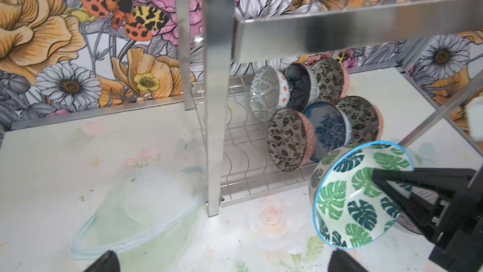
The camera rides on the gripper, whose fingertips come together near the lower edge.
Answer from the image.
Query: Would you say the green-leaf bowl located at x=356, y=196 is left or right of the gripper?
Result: right
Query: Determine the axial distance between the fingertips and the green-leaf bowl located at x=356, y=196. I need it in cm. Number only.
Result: 15.8
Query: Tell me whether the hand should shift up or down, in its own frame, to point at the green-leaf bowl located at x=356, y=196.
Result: down
